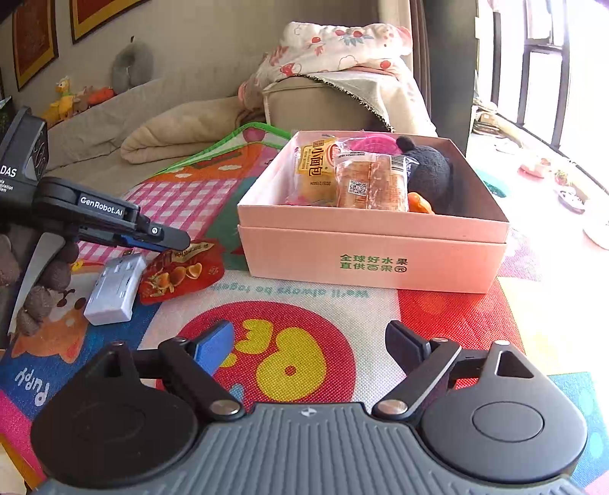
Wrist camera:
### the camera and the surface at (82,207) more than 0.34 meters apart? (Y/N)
N.

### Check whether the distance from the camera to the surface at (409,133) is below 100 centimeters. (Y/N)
Y.

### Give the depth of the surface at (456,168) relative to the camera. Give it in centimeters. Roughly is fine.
Maybe 27 centimeters.

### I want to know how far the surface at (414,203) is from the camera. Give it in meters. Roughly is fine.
About 0.21 meters.

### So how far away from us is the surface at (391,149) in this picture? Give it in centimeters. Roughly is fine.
Its depth is about 30 centimeters.

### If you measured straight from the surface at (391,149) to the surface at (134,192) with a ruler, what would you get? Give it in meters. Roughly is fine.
Around 0.40 meters, point to point.

